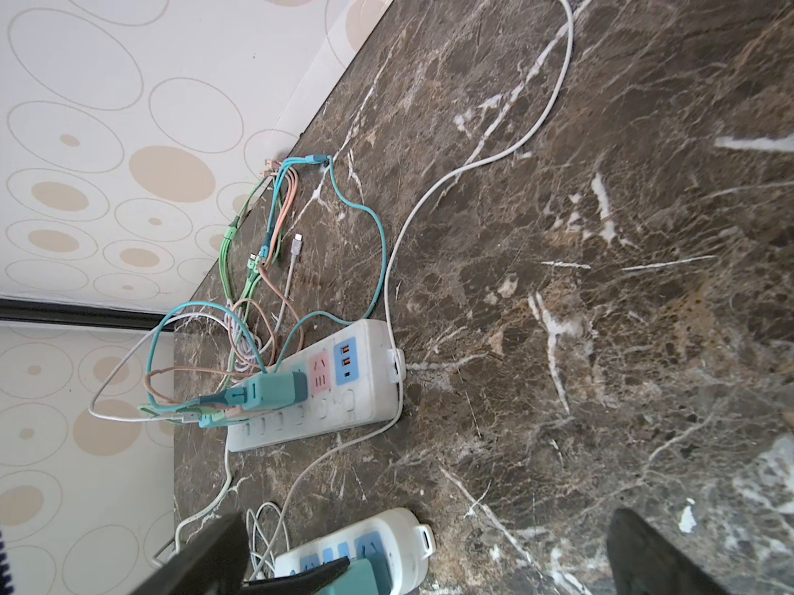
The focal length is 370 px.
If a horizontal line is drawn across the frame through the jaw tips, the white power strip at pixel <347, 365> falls above it.
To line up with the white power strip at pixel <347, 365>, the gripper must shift left.
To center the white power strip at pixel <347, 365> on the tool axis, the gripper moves 6.5 cm left and 8.2 cm down.
